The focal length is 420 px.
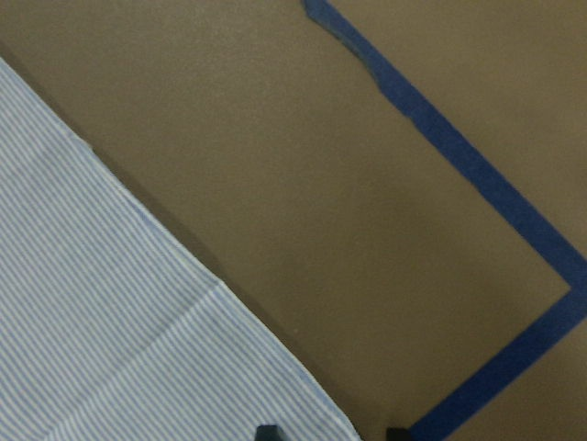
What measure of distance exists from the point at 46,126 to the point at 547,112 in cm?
19.3

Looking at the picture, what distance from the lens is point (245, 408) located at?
15.1 centimetres

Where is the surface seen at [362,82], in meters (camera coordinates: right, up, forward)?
(0.026, 0.052, 0.160)

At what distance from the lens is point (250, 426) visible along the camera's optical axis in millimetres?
150

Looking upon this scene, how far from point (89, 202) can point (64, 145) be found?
26mm

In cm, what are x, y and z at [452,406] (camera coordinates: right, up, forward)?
(5.4, -6.4, 14.6)

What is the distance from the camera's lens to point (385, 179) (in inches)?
6.13

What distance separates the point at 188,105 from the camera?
0.168 metres

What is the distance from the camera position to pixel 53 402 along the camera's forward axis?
16.1 centimetres

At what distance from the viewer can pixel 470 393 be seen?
145 millimetres

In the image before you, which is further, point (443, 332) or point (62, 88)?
point (62, 88)

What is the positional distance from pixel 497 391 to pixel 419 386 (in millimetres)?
26

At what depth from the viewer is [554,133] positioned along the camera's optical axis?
150mm

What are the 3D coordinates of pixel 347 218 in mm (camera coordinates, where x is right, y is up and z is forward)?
(19, 0, 156)

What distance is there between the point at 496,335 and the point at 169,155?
0.451ft

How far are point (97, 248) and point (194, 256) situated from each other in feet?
0.128

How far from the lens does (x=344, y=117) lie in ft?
0.525

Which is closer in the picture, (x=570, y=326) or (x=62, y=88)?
(x=570, y=326)

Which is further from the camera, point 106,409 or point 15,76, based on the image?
point 15,76

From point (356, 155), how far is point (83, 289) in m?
0.117

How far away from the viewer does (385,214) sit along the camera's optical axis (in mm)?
155
